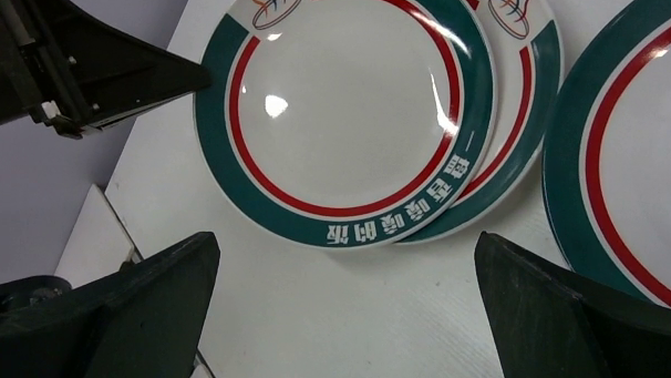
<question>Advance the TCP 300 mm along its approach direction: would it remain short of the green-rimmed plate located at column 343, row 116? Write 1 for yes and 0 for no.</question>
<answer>0</answer>
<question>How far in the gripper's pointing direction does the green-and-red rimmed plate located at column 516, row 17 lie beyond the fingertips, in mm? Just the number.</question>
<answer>168</answer>
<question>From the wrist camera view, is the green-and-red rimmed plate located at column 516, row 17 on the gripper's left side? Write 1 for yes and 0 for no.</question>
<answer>0</answer>
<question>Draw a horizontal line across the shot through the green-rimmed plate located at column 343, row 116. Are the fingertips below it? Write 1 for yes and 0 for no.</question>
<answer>1</answer>
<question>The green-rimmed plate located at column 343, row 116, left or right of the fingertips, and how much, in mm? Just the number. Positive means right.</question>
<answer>-1</answer>
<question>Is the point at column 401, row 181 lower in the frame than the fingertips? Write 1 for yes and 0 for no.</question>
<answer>0</answer>
